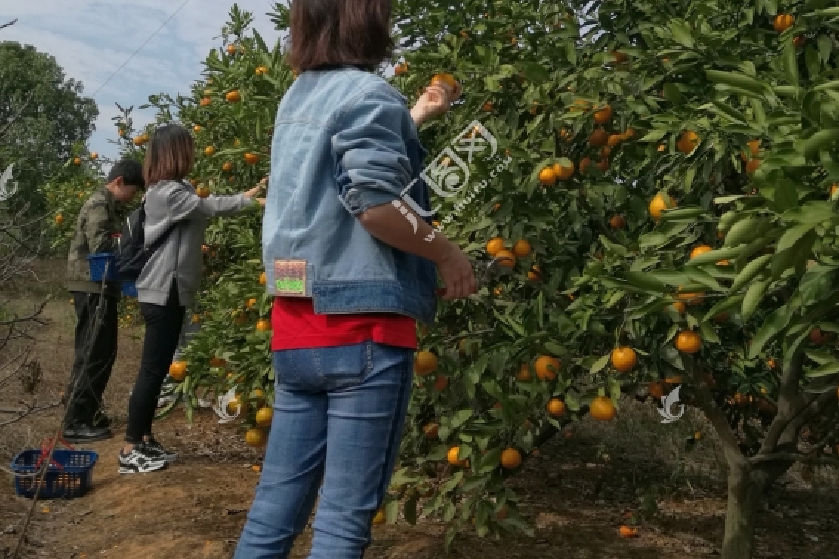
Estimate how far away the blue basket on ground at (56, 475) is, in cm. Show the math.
Opposite edges: (11, 463), (95, 463)
Actual size ≈ 37.8 cm
Apparent size = 95 − 11 = 84 px
Focal length ≈ 1020 px
Depth = focal length × actual size / apparent size = 1020 × 37.8 / 84 = 459.0 cm
